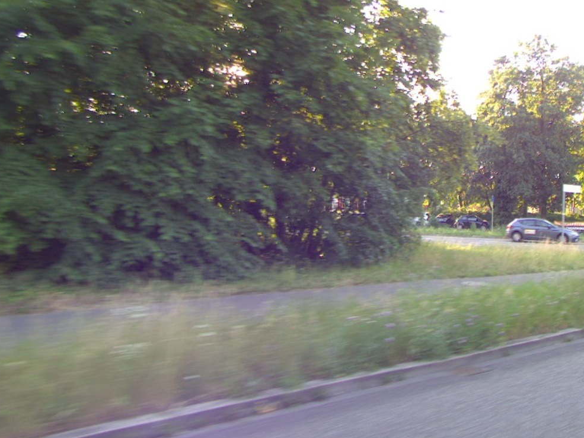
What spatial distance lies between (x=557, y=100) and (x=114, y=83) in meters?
49.9

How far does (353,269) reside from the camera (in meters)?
13.1

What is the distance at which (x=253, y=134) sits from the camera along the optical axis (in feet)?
36.9

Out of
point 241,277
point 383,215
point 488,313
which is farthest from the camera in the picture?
point 383,215

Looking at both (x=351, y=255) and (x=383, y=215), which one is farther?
(x=383, y=215)

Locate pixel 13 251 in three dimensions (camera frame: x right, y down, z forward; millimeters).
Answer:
(-4300, 491, 9576)

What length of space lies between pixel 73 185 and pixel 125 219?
1.04 m

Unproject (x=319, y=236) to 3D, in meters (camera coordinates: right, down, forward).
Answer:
(0.74, 0.43, 15.56)

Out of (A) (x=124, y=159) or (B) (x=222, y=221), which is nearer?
(A) (x=124, y=159)

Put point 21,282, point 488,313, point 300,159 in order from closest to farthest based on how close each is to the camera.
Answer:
1. point 488,313
2. point 21,282
3. point 300,159

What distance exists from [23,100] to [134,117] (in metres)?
1.66

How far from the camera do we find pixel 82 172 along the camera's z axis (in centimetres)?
1036

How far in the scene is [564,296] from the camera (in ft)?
26.5

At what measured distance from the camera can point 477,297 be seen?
7.18m

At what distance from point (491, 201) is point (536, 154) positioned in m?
15.8

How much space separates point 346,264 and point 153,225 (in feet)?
16.8

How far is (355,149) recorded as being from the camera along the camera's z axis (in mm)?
12638

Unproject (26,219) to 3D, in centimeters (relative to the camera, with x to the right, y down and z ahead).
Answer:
(-398, 0, 928)

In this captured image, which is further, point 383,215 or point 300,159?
point 383,215

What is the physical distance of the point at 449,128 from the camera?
19.9 m

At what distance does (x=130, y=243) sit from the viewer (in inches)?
396

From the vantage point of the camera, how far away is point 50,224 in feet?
30.3

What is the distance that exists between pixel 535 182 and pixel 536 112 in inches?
242
